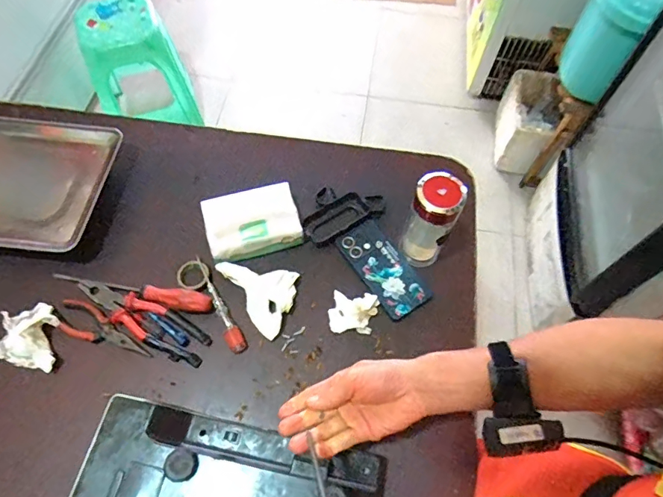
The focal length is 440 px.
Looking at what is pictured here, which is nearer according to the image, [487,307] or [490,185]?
[487,307]

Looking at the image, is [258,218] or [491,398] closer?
[491,398]

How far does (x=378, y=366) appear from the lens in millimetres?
469

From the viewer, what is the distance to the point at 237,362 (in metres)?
0.626

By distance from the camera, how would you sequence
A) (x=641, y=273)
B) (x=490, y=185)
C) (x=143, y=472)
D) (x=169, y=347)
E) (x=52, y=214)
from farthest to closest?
(x=490, y=185)
(x=641, y=273)
(x=52, y=214)
(x=169, y=347)
(x=143, y=472)

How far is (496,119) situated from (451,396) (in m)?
1.678

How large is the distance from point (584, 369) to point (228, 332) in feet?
1.439

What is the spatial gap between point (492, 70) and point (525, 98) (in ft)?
0.567

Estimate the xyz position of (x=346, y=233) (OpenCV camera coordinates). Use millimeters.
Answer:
(23, -23, 716)

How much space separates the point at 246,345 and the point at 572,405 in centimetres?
40.6

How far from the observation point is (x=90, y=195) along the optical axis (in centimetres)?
71.2

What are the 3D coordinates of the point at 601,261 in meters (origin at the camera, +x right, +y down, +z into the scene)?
(0.766, 0.037, 1.262)

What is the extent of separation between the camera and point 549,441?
414 mm

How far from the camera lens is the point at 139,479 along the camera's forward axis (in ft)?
1.607

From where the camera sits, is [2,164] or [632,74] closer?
[2,164]

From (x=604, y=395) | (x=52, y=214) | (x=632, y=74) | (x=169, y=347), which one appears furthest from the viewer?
(x=632, y=74)

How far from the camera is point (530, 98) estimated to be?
1.678 metres

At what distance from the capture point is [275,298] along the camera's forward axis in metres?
0.649

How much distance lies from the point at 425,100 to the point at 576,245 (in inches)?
35.54

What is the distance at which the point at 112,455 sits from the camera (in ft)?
1.614

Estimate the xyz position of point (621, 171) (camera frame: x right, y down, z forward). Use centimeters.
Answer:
(87.4, -23.3, 134.0)

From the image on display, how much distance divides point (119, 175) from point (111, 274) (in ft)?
0.572

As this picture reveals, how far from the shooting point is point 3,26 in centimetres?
192.0
